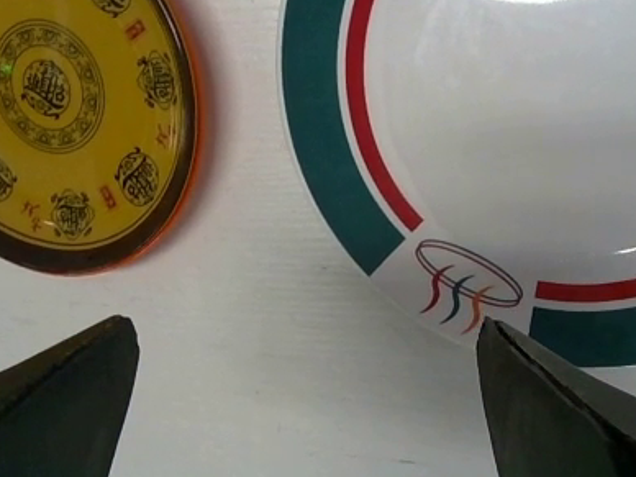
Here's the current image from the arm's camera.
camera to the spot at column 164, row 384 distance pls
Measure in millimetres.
~311mm.
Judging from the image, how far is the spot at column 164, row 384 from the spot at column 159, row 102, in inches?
~5.3in.
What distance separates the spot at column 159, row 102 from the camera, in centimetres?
~25.8cm.
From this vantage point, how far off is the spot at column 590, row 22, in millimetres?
~207mm.
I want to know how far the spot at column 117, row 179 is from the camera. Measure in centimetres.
~27.7cm.
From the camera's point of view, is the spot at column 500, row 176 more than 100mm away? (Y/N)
Y.
